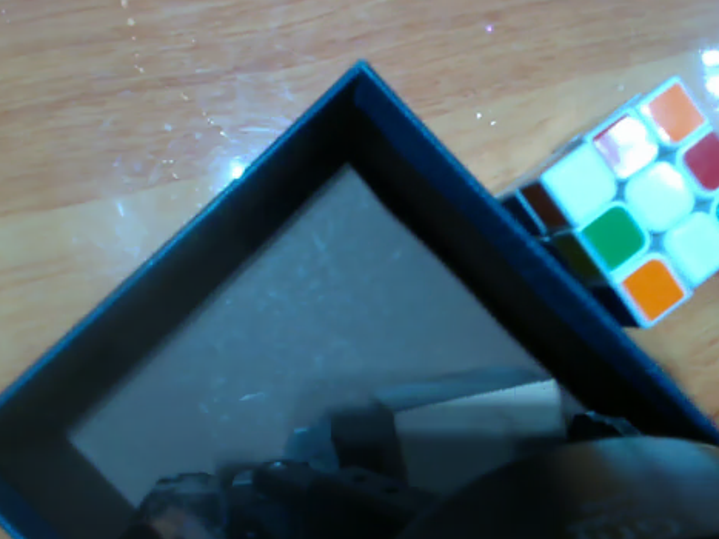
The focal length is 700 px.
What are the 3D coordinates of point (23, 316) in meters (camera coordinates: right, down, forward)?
(-0.119, 0.017, 0.243)

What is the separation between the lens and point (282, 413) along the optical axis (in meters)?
0.245

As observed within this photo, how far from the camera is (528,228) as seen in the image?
0.231 m

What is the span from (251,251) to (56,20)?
11.1 centimetres

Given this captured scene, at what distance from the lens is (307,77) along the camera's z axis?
259 mm

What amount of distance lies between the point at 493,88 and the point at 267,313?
0.392ft

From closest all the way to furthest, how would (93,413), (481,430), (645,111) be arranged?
(481,430)
(645,111)
(93,413)

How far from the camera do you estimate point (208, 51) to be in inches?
10.09

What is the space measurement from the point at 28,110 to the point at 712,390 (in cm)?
27.1

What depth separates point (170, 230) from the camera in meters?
0.251

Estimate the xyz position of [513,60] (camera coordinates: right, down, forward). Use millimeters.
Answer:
(58, -79, 267)

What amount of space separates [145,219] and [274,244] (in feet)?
0.158

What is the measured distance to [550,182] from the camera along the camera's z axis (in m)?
0.205

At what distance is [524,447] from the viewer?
0.186 metres

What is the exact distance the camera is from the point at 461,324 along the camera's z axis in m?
0.254

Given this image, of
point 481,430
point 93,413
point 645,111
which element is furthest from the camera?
point 93,413

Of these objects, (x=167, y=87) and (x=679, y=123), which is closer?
(x=679, y=123)

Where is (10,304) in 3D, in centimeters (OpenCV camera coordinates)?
(-12.4, 1.2, 24.3)

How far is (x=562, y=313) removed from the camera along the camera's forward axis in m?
0.201

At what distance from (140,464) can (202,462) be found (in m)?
0.021

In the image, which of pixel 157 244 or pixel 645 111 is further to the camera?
pixel 157 244

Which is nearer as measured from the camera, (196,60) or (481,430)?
(481,430)

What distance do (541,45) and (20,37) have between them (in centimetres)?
19.2
